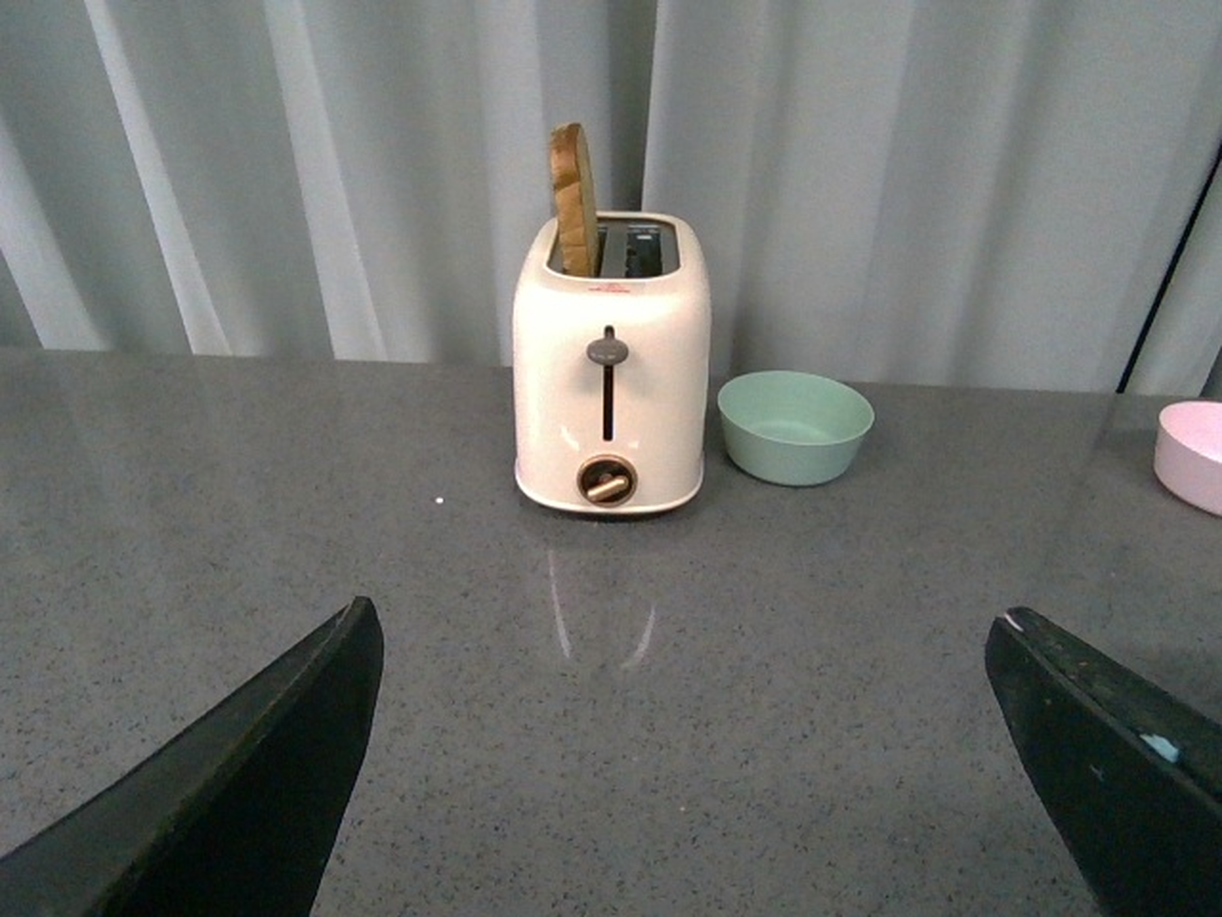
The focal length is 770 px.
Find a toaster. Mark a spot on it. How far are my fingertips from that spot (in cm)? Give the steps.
Where the fingertips would meet: pixel (677, 630), depth: about 10.2 cm
Toaster: pixel (608, 344), depth: about 44.1 cm
Ahead = object depth - fingertip depth = 44.1 - 10.2 = 33.9 cm
Right of the fingertips: about -1.0 cm
Down from the fingertips: about -9.3 cm
Distance = sqrt(ahead^2 + right^2 + down^2) = sqrt(33.9^2 + (-1.0)^2 + (-9.3)^2) = 35.2 cm
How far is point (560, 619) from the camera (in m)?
0.45
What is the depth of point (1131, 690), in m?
0.08
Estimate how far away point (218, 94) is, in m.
0.65
